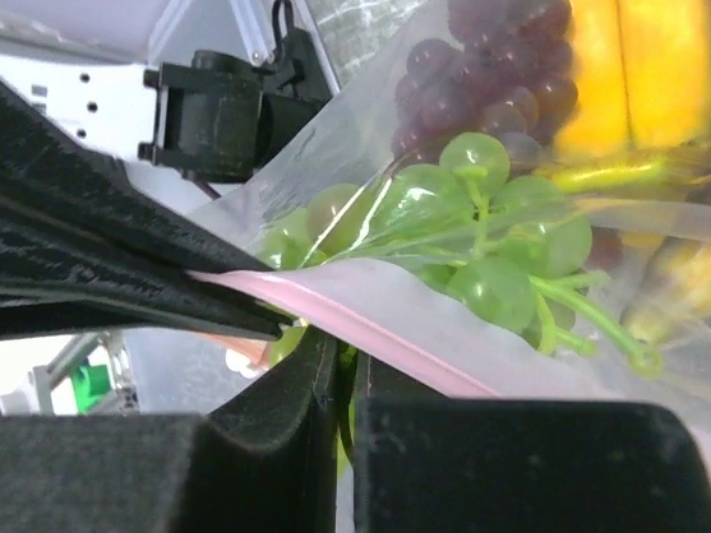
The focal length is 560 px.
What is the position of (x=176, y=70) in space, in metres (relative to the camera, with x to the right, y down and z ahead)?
(-0.114, -0.125, 0.354)

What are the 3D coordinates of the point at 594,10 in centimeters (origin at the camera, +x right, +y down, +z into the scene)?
(10.3, -11.0, 22.9)

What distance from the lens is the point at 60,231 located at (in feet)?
0.287

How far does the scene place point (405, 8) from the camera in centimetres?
40.9

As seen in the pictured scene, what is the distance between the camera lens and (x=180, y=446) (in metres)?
0.033

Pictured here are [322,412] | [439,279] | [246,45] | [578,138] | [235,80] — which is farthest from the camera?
[246,45]

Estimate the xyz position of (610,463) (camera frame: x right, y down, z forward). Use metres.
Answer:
(0.015, 0.011, 0.031)

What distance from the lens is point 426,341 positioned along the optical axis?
0.095 meters

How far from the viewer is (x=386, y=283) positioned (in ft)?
0.330

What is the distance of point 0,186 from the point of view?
0.270ft

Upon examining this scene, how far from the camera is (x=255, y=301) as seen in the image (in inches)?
4.39

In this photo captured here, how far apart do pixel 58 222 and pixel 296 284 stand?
1.52 inches

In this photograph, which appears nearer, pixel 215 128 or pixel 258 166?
pixel 215 128

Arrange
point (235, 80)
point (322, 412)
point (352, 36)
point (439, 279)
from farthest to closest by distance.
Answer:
point (352, 36)
point (235, 80)
point (439, 279)
point (322, 412)

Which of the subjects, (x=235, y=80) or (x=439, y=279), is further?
(x=235, y=80)

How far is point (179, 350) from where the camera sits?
670 mm

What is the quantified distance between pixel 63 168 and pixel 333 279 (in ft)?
0.152

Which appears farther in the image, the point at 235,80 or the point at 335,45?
the point at 335,45

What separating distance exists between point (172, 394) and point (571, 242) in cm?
64.3

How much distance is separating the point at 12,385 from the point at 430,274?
1081 mm

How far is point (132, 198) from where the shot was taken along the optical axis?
94 mm

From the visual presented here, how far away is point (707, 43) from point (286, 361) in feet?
0.713
